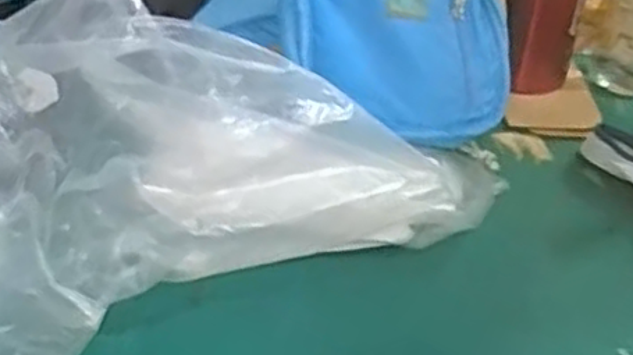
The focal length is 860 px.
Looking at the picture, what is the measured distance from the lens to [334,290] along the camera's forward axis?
59.3cm

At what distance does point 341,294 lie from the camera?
1.940ft

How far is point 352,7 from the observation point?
662 millimetres

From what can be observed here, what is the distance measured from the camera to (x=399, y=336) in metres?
0.571

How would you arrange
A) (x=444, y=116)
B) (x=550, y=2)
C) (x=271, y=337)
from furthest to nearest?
(x=550, y=2)
(x=444, y=116)
(x=271, y=337)

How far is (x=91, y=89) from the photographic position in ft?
1.804

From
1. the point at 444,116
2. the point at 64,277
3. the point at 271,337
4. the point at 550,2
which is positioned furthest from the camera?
the point at 550,2

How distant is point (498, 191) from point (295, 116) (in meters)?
0.214

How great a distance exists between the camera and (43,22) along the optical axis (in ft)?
1.902

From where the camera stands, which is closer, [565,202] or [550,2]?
[565,202]

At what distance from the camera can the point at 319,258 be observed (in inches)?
24.10

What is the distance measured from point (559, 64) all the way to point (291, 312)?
387 mm

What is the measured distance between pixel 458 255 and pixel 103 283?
10.43 inches

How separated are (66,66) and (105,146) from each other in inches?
2.47

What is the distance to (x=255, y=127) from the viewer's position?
1.776 ft

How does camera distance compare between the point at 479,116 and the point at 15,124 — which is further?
the point at 479,116

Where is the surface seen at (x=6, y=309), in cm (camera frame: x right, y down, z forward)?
(-18.6, 7.9, 51.0)

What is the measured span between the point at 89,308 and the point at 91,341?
3.0cm

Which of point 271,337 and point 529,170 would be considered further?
point 529,170

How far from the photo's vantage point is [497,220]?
67.1 cm

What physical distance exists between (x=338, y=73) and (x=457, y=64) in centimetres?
9.1

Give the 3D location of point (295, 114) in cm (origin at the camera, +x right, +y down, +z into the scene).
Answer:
(-1.3, -4.0, 55.3)

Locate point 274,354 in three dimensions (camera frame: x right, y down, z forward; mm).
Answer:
(-26, 112, 545)
